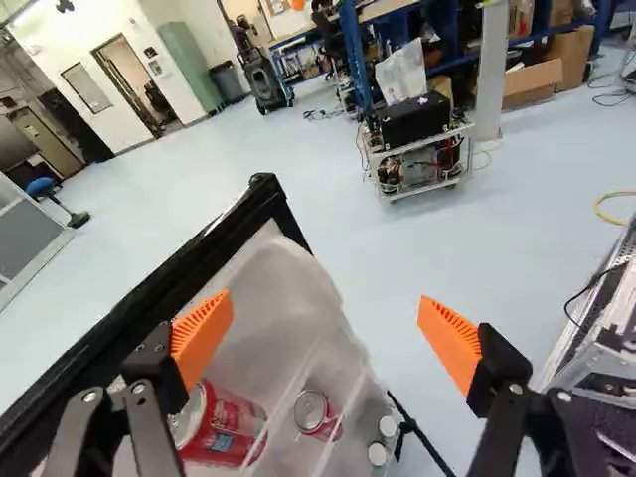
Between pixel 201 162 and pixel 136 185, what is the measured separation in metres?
1.26

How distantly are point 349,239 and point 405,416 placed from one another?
0.87m

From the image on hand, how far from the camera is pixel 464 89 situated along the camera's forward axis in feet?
6.61

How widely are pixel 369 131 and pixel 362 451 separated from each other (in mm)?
1376

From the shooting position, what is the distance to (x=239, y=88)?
6.44 m

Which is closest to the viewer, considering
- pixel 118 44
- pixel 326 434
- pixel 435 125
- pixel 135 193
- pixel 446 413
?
pixel 326 434

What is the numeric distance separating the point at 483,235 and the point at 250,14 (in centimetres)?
842.2

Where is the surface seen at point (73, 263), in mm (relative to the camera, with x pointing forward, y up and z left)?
(2433, -163, 2688)

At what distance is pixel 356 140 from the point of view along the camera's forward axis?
2.27 meters

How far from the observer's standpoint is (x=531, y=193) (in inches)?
46.90

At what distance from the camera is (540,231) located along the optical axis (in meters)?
1.03

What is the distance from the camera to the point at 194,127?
236.96 inches

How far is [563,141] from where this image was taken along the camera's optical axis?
1382mm

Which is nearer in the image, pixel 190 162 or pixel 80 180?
pixel 190 162

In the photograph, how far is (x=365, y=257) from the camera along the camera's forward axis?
1.23 m

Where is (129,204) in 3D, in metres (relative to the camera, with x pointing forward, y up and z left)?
(3.217, 0.605, 2.724)

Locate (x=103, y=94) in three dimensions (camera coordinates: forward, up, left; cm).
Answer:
(568.0, 380.5, 556.4)

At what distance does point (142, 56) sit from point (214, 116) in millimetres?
1792

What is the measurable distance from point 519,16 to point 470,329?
8.455 ft

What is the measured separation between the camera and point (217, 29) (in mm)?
5826

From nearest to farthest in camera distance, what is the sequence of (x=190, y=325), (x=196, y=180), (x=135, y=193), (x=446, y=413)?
(x=190, y=325), (x=446, y=413), (x=196, y=180), (x=135, y=193)

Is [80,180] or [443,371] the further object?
[80,180]

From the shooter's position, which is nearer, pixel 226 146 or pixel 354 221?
pixel 354 221
